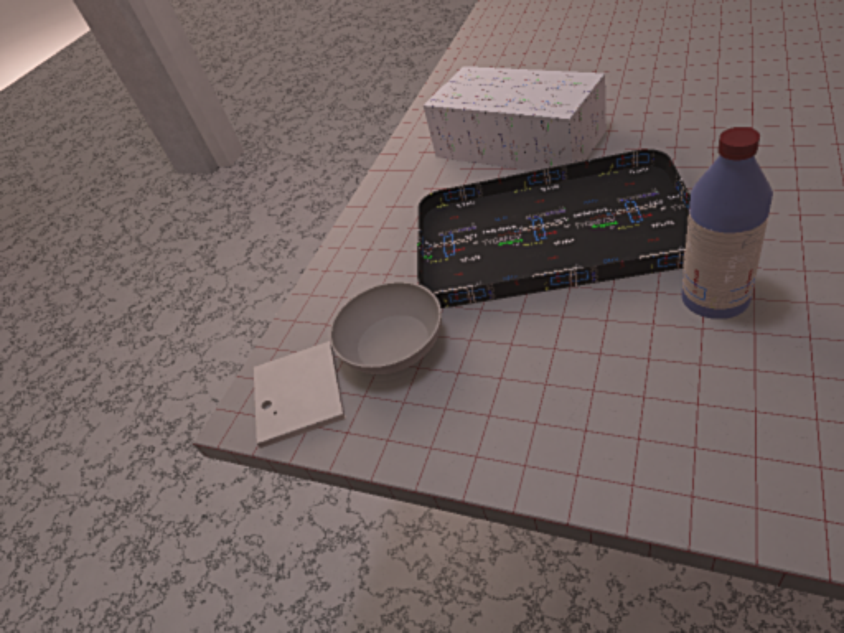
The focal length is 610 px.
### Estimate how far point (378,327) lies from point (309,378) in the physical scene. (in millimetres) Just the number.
100

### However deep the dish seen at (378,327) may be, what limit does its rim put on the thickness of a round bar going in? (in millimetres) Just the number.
122

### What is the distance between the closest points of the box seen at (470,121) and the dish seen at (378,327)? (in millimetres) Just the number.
282

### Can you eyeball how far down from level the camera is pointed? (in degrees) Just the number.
44

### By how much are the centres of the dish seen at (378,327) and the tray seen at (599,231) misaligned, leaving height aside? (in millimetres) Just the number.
245

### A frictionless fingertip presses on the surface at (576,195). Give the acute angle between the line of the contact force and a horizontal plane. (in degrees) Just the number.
90

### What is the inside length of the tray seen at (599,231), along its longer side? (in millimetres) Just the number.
322

